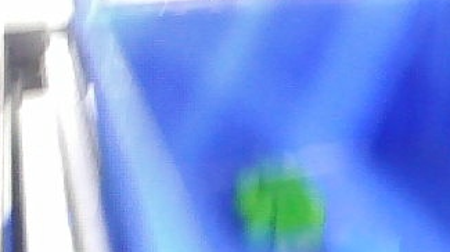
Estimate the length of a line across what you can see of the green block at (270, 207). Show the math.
True size ~ 7.0 cm
Edges: (236, 207), (323, 207)
Size in the image = 323 - 236 = 87 px
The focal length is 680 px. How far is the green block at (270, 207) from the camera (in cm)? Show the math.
Depth = focal length * true size / size in the image = 680 * 7.0 / 87 = 54.7 cm
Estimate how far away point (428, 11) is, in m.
0.591
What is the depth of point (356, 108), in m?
0.622
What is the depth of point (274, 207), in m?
0.511
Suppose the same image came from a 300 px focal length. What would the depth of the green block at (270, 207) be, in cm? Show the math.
Depth = focal length * true size / size in the image = 300 * 7.0 / 87 = 24.1 cm
